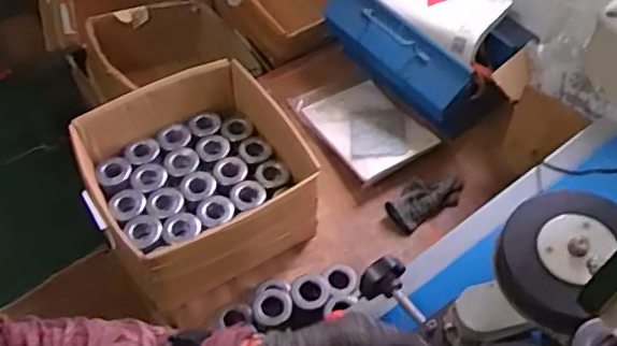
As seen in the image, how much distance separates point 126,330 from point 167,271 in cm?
42.1

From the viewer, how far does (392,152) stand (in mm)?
1122

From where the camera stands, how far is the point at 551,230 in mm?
570

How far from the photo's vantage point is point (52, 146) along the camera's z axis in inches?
79.54

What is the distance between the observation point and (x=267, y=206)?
90.6 cm

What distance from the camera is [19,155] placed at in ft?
6.595

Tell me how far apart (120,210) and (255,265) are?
246 millimetres

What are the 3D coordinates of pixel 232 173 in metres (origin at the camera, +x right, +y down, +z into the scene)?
(-0.133, 0.001, 1.048)

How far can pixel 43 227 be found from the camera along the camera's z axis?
2046 mm

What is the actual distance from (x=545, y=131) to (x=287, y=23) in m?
0.710

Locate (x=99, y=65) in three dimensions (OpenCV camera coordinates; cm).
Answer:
(-45.5, -23.5, 130.1)

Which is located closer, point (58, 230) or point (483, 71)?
point (483, 71)

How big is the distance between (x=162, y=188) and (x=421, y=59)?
519mm

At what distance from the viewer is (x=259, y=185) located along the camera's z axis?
1042 mm

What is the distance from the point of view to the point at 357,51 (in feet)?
4.291

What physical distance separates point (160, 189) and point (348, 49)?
545 mm

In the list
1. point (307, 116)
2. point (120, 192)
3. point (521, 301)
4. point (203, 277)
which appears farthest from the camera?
point (307, 116)

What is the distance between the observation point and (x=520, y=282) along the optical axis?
1.839 ft

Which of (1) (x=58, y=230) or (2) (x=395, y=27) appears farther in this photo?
(1) (x=58, y=230)

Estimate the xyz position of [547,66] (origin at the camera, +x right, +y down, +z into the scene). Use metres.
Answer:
(0.396, -0.177, 0.990)

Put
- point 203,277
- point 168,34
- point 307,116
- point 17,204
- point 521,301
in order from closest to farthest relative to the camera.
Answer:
1. point 521,301
2. point 203,277
3. point 307,116
4. point 168,34
5. point 17,204

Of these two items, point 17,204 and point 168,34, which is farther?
point 17,204

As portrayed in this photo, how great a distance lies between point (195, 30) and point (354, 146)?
0.561 metres
